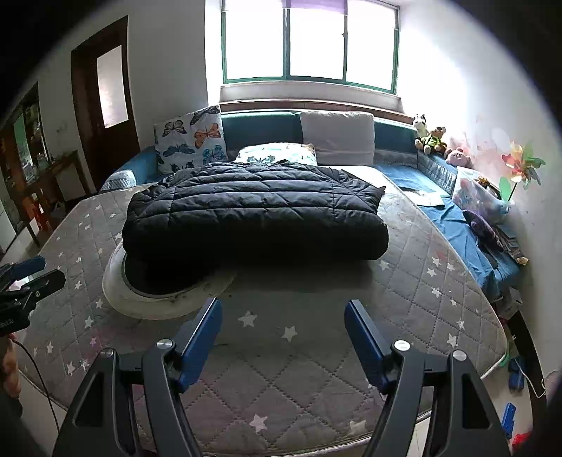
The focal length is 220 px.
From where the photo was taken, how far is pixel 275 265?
0.34 metres

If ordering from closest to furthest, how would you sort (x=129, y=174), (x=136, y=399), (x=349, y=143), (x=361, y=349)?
(x=361, y=349) → (x=136, y=399) → (x=129, y=174) → (x=349, y=143)

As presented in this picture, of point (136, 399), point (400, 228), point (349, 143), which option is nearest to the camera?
point (136, 399)

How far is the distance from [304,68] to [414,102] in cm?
134.1

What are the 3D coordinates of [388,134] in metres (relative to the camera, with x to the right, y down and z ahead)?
(0.974, -0.999, 1.616)

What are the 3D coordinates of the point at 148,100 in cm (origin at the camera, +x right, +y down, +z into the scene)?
(-118.7, -127.2, 132.1)

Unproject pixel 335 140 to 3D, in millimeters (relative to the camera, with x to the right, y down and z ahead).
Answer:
(437, -834, 1570)

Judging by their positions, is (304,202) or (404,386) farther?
(304,202)

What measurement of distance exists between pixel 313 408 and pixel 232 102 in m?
2.17

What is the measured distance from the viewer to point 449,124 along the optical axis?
1295mm

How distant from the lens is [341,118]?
148.5cm

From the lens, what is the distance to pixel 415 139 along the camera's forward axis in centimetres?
162.7

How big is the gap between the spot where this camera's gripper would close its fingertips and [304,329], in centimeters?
15.0

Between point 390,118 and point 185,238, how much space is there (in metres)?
2.43

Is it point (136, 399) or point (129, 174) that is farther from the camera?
point (129, 174)

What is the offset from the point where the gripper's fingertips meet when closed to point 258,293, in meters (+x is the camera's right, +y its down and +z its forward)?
(-0.035, 0.035, 0.172)

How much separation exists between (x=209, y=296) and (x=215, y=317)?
0.689 ft

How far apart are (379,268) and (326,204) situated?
0.14m

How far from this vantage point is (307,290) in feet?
0.99

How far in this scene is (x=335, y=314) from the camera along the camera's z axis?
27.2cm

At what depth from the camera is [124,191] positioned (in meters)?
0.59

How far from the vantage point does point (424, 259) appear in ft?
1.12

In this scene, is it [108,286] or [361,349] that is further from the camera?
[108,286]

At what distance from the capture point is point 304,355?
0.23 metres

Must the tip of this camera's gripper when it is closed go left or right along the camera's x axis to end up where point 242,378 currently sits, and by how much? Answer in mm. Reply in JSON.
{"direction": "left", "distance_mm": 46}

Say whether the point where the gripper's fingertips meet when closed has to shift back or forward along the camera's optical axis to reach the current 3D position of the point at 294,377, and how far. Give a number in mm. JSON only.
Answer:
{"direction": "forward", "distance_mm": 81}

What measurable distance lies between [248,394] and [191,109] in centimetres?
198.6
